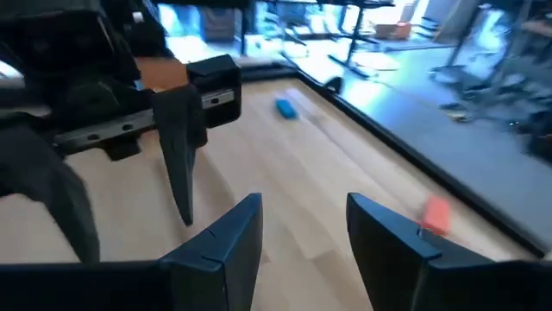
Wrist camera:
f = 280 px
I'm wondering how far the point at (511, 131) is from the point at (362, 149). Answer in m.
2.848m

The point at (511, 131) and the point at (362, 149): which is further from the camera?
The point at (511, 131)

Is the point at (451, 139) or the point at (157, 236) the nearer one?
The point at (157, 236)

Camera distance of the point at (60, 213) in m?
0.136m

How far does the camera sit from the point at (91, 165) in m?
0.414m

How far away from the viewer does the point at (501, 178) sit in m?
1.985m

